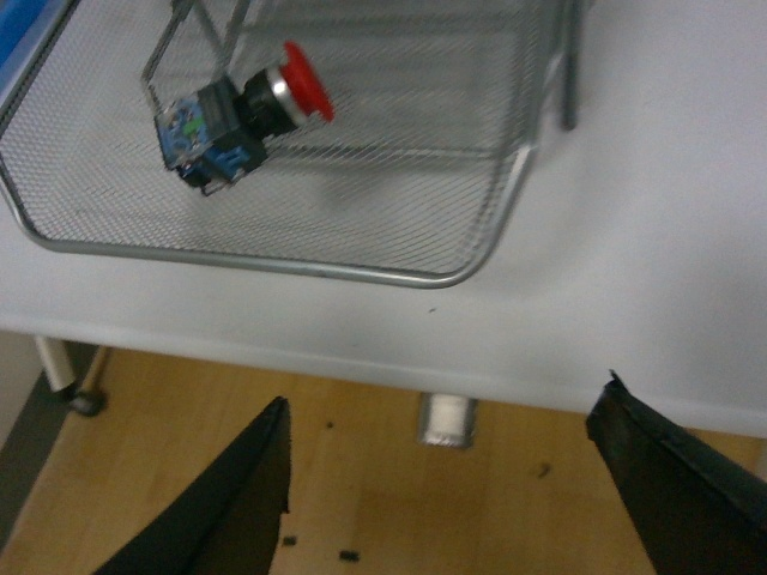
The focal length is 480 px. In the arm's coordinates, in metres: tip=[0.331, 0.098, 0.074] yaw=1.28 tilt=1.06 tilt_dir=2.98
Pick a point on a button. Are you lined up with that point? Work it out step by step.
Button: at (234, 114)
Where the gripper would land, going straight down: (490, 548)
Error right in the picture ≈ -0.085 m
Error up in the picture ≈ 0.146 m
Picture right, in the arm's axes = (cos(yaw), sin(yaw)) = (cos(1.28), sin(1.28)) = (0.287, 0.958)
Picture up, in the arm's axes = (-sin(yaw), cos(yaw)) = (-0.958, 0.287)
Move = error right × picture right + error up × picture up = -0.085 × (0.287, 0.958) + 0.146 × (-0.958, 0.287) = (-0.164, -0.040) m
Goal = tip + move = (0.331, 0.098) + (-0.164, -0.040) = (0.167, 0.058) m
Length of the move = √((-0.164)² + (-0.040)²) = 0.169 m
Lined up (within 0.02 m)? 0.169 ≥ 0.02, so no
